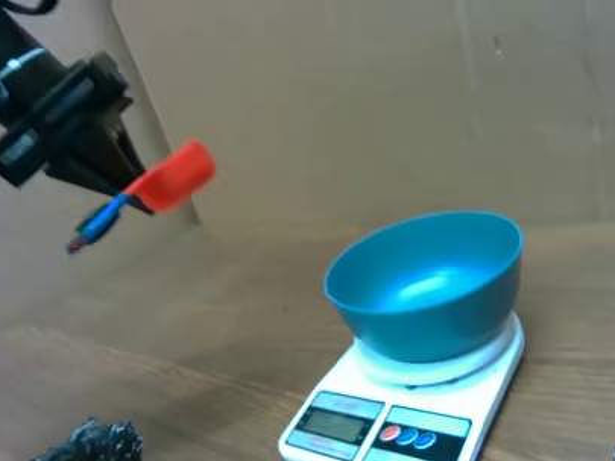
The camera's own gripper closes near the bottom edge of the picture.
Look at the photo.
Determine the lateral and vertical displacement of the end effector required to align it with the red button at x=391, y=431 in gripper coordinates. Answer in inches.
0.2 right; 7.3 down
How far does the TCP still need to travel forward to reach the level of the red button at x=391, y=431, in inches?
8.1
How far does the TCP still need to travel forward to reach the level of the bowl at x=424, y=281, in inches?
14.4
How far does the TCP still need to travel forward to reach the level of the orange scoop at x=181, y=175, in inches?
10.7
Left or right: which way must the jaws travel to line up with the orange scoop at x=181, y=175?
left
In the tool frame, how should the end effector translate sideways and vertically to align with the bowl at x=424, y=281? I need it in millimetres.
39 right; 139 down
